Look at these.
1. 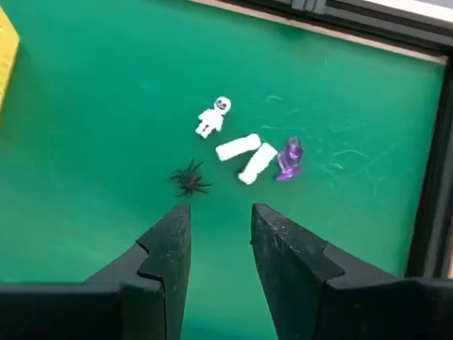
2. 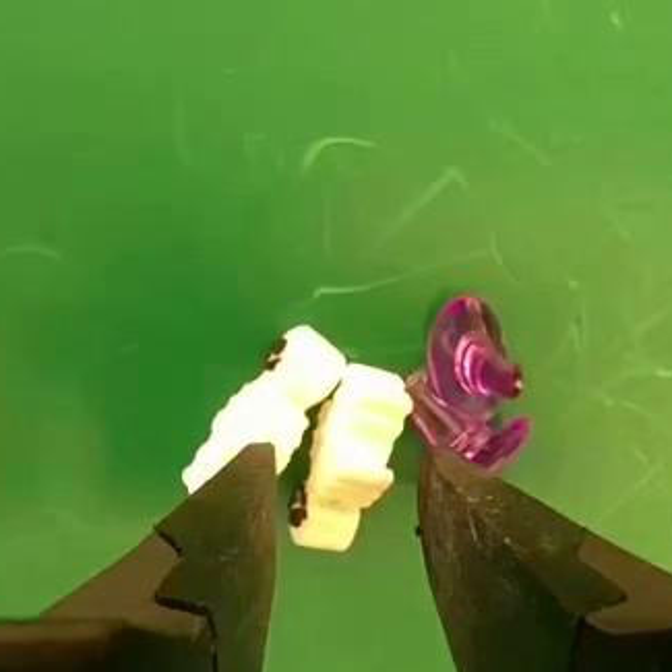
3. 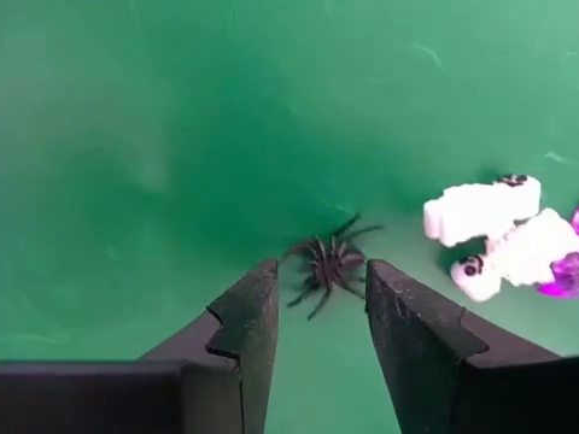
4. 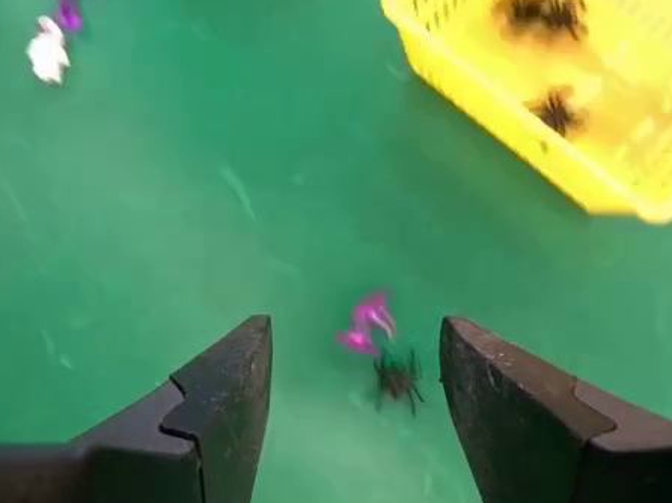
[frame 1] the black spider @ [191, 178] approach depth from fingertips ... 13 cm.
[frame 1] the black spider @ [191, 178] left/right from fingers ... 2 cm left.
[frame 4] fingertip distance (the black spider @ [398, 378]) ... 15 cm.
